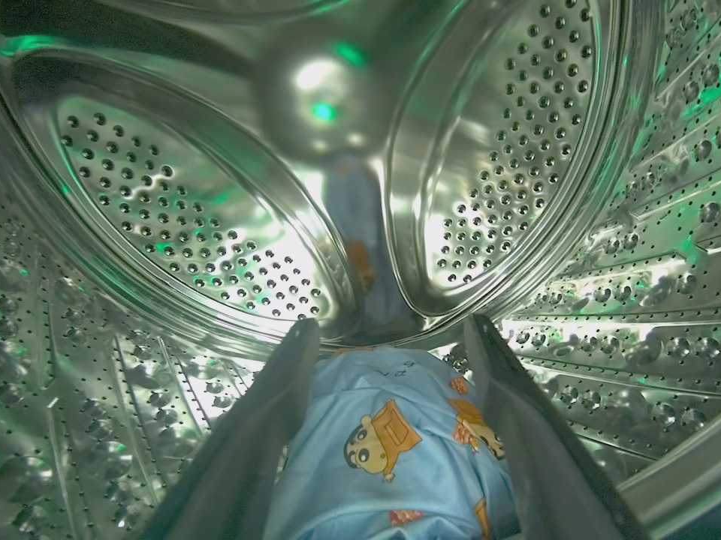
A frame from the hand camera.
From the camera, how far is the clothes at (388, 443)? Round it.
22 centimetres

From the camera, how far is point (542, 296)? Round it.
32 centimetres

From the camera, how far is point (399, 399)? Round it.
24 centimetres

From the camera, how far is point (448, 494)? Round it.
18 centimetres

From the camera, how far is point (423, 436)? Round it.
21 centimetres

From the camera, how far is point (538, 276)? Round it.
33 centimetres

